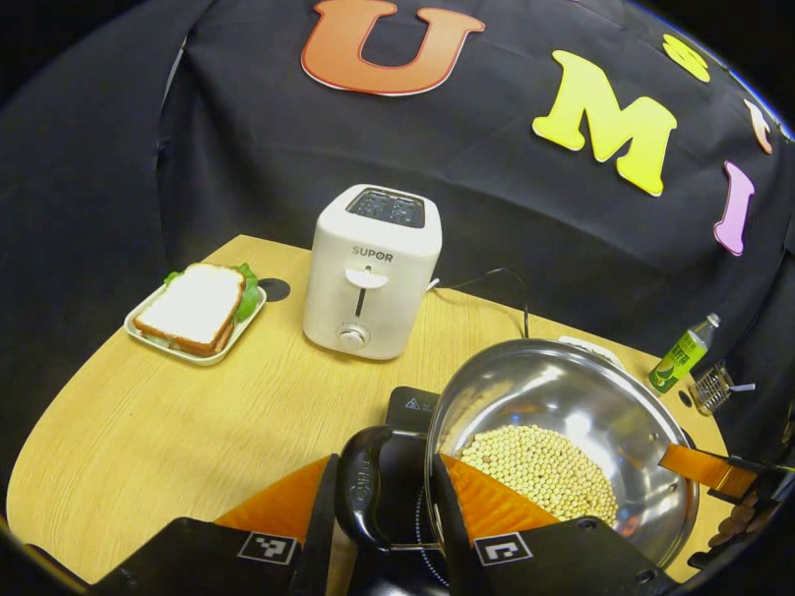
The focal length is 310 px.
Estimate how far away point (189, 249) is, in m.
0.558
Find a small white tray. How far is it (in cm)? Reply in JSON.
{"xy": [128, 326], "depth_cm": 23.8}
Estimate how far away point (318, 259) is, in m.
0.273
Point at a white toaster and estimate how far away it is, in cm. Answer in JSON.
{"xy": [378, 230], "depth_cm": 25.3}
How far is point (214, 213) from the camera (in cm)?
51.6
